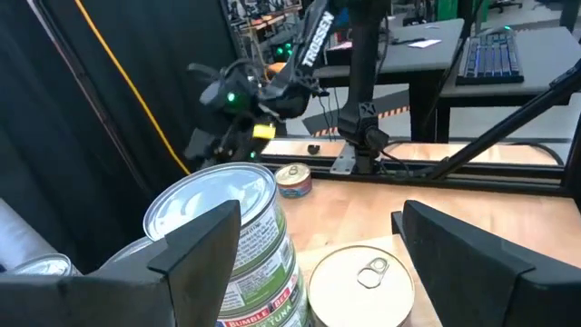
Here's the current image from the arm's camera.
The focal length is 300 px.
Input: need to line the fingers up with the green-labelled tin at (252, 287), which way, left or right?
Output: Left, I think.
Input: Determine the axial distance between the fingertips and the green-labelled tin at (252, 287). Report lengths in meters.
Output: About 0.048 metres along the axis.
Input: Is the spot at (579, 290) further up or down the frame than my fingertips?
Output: The spot at (579, 290) is further down in the frame.
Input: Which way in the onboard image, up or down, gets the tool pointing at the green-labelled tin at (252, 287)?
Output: Move the hand down.
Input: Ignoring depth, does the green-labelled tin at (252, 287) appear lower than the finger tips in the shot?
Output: Yes.
